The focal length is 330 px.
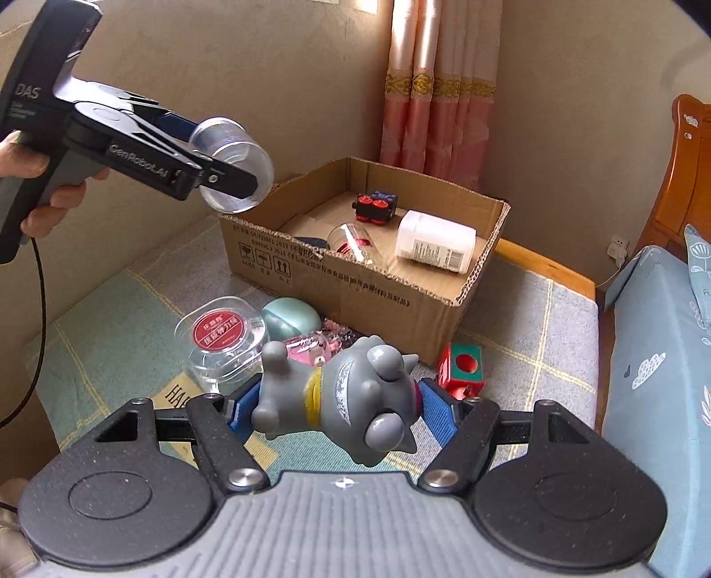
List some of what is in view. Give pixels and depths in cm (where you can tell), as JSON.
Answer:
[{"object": "pink keychain", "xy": [320, 342], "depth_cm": 26.9}, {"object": "white bottle", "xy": [436, 240], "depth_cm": 33.6}, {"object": "clear red-lidded container", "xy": [221, 342]}, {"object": "clear cup", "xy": [350, 245]}, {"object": "teal case", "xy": [289, 311], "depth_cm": 30.3}, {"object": "jar", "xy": [248, 152], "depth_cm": 19.7}]

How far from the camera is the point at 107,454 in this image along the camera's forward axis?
0.174 ft

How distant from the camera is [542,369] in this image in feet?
0.928

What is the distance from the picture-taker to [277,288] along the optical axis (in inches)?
13.35

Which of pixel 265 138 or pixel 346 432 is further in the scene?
pixel 265 138

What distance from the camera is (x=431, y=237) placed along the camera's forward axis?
1.108 feet

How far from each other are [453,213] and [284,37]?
411mm

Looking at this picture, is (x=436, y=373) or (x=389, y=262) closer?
(x=436, y=373)

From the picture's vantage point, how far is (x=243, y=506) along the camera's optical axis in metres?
0.047

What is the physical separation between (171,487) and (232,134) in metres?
0.234

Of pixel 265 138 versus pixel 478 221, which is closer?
pixel 478 221

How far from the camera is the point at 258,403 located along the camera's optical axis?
0.113 metres

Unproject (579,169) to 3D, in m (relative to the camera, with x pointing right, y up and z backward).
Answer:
(0.929, 0.536, -0.981)

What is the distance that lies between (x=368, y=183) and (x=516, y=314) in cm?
29.0

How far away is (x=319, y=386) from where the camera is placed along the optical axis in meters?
0.119

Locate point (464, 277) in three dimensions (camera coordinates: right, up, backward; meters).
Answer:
(0.132, 0.030, -0.347)

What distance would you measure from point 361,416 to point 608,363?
3.601ft

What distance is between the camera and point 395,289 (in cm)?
25.2
